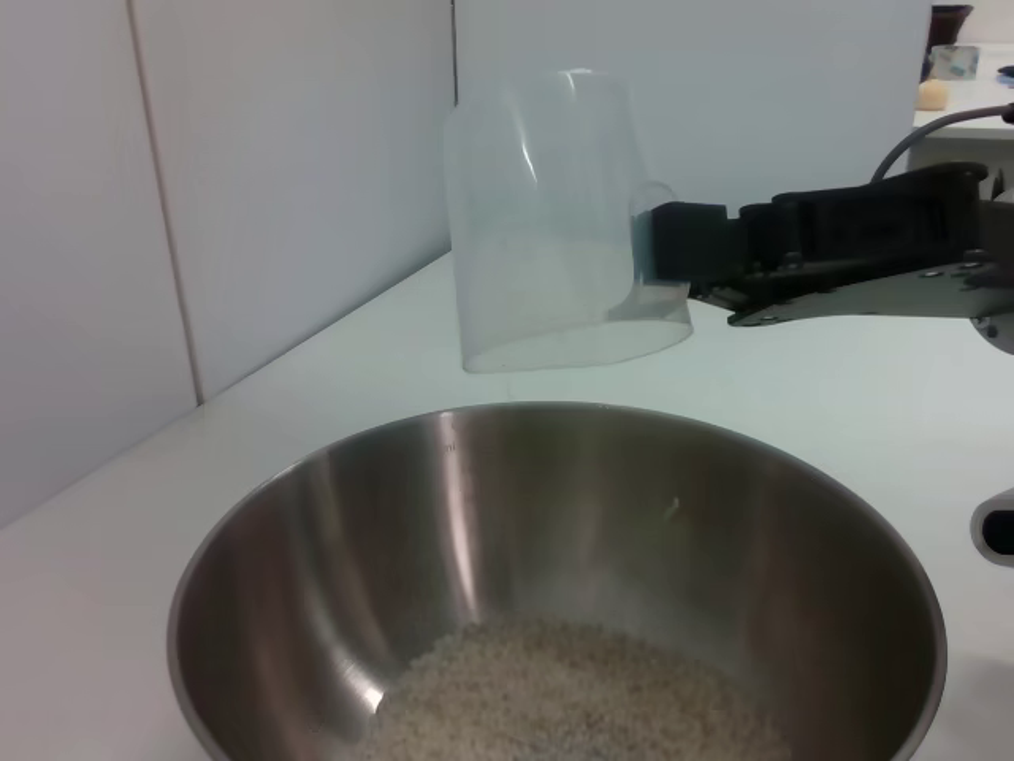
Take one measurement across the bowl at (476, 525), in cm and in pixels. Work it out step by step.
True size ≈ 21.6 cm
Edges: (181, 581), (927, 581)
Size in the image = 927 − 181 = 746 px
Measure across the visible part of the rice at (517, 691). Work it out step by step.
True size ≈ 12.7 cm
Edges: (393, 691), (740, 691)
Size in the image = 740 − 393 = 347 px
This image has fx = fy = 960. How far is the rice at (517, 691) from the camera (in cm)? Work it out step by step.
Distance from the camera = focal length × true size / size in the image = 960 × 12.7 / 347 = 35.1 cm
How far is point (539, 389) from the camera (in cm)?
60.3
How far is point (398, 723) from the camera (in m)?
0.35
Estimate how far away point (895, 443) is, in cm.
52.9
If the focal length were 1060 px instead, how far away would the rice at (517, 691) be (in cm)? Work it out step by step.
Distance from the camera = focal length × true size / size in the image = 1060 × 12.7 / 347 = 38.8 cm
